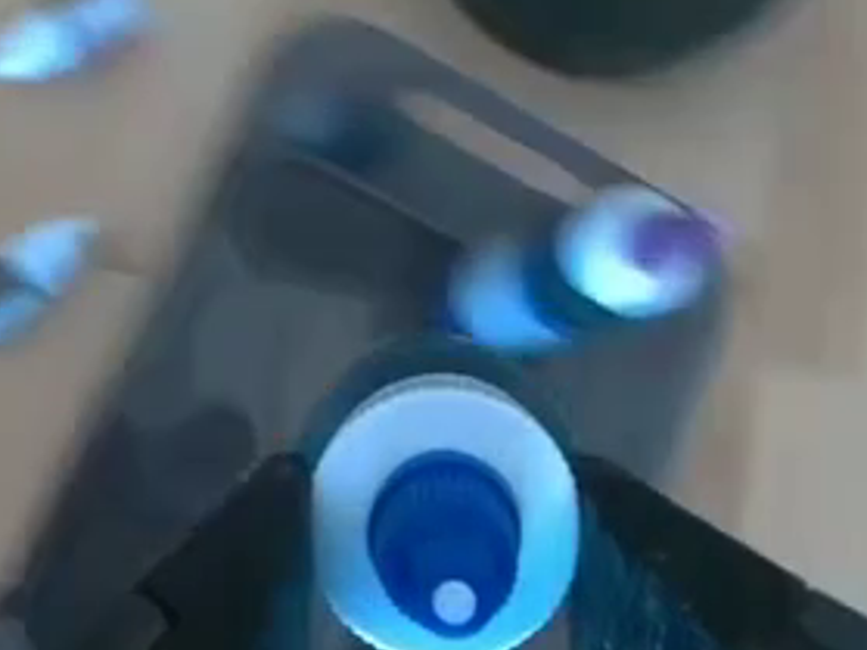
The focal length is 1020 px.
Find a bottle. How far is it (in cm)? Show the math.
Pixel: (623, 265)
Endpoints: (565, 217), (603, 329)
Size in pixels = sqrt((603 - 565)^2 + (329 - 217)^2) = 118 px
Real size ≈ 3.0 cm
Depth = focal length * real size / size in pixels = 1020 * 3.0 / 118 = 25.9 cm
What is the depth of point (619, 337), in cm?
34.5
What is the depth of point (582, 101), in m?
0.352
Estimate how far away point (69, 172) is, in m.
0.305
